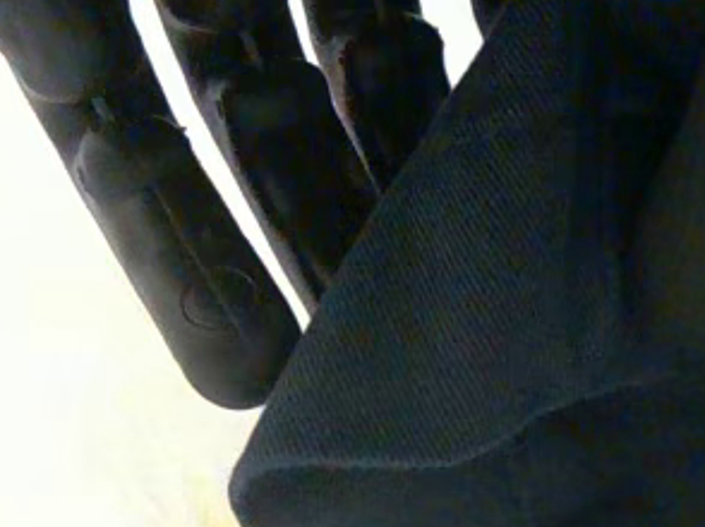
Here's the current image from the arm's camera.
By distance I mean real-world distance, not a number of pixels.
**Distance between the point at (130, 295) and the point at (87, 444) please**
around 10.3 cm

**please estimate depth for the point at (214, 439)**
around 64.3 cm

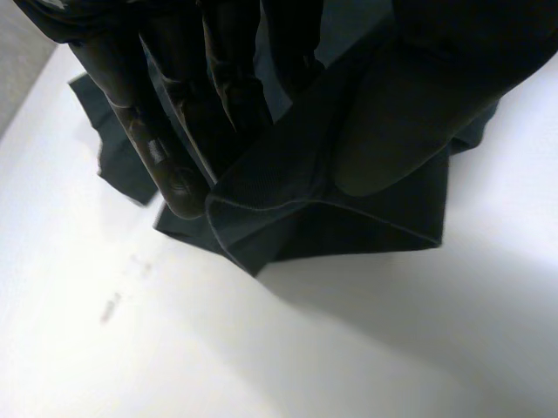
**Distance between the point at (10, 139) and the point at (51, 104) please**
around 11.5 cm

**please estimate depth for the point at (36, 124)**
around 60.2 cm

